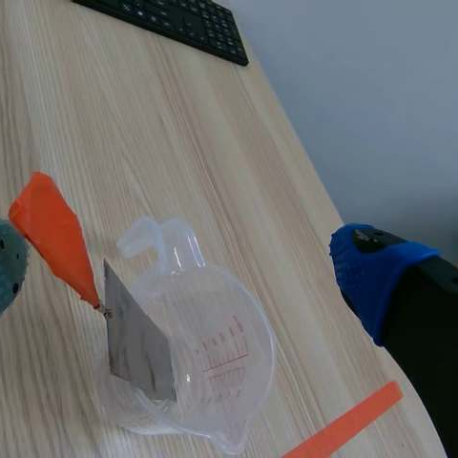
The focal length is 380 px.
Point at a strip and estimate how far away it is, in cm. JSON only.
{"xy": [323, 444], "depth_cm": 31.7}
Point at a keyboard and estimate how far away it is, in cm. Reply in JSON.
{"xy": [200, 24], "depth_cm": 53.4}
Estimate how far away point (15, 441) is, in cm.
19.8
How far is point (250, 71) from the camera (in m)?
0.585
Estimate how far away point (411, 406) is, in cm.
41.2
